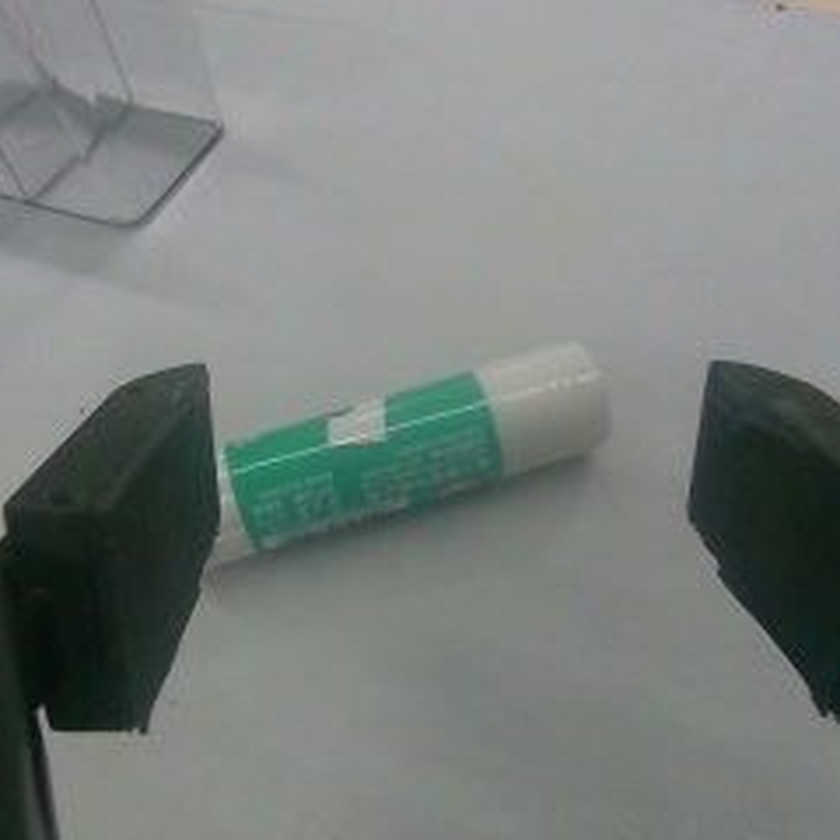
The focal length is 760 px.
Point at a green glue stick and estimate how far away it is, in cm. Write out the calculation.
Position in the image: (425, 442)
Edges: (385, 398), (417, 505)
Apparent span = √((417 − 385)² + (505 − 398)²) = 112 px
Real span ≈ 2.4 cm
Depth = focal length × real span ÷ apparent span = 760 × 2.4 ÷ 112 = 16.3 cm
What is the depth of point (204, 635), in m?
0.166
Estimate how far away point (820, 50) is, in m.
0.270
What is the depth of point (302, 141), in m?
0.263
